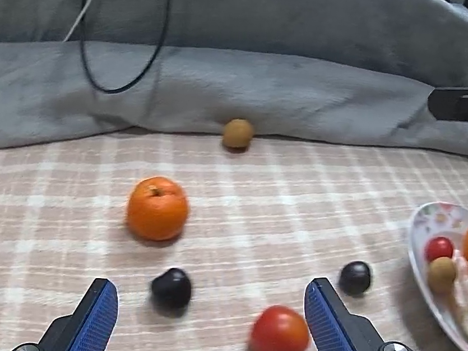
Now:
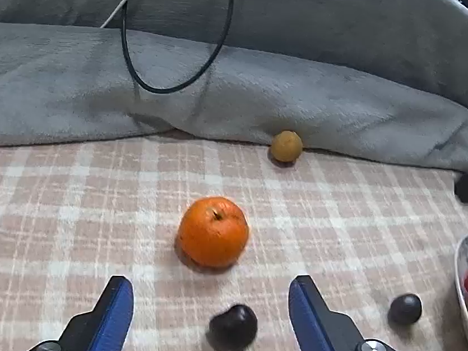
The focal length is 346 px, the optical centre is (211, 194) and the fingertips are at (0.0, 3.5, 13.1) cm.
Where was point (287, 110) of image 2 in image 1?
[234, 100]
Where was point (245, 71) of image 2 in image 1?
[191, 67]
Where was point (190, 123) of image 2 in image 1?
[145, 119]
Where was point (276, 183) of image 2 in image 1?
[226, 166]
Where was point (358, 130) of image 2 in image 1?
[312, 114]
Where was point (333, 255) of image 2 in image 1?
[279, 229]
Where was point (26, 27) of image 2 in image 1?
out of view
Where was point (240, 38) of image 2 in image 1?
[190, 38]
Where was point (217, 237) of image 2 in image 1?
[155, 210]
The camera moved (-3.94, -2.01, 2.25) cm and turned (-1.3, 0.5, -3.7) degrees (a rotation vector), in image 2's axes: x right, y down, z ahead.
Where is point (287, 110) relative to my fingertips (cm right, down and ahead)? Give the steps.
Match in image 1: (234, 100)
Lens distortion: small
Corrected for the turn = (234, 100) rotated by (1.3, -0.5, 3.7) degrees = (237, 93)
Parallax in x = 237 - 287 = -50 px
Pixels from centre = 237 - 211 = 26 px
Depth = (focal length × move right - pixels from centre × move ahead) / parallax = (346 × (-3.94) - 26 × 2.25) / (-50) = (-1363.24 - 58.5) / (-50) = -1421.74 / (-50) = 28.4 cm
Right of the camera ≈ 6.4 cm
Down from the camera ≈ -7.1 cm
Offset = (right, down, depth) - fingertips = (6.4, -7.1, 28.4) - (0.0, 3.5, 13.1) = (6.4, -10.6, 15.3) cm
Between the fingers? no
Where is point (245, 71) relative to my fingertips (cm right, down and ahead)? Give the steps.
Match in image 1: (191, 67)
Lens distortion: small
Corrected for the turn = (191, 67) rotated by (1.3, -0.5, 3.7) degrees = (196, 57)
Parallax in x = 196 - 245 = -49 px
Pixels from centre = 196 - 211 = -15 px
Depth = (focal length × move right - pixels from centre × move ahead) / parallax = (346 × (-3.94) - (-15) × 2.25) / (-49) = (-1363.24 - (-33.75)) / (-49) = -1329.49 / (-49) = 27.1 cm
Right of the camera ≈ 2.8 cm
Down from the camera ≈ -10.1 cm
Offset = (right, down, depth) - fingertips = (2.8, -10.1, 27.1) - (0.0, 3.5, 13.1) = (2.8, -13.6, 14.0) cm
Between the fingers? no
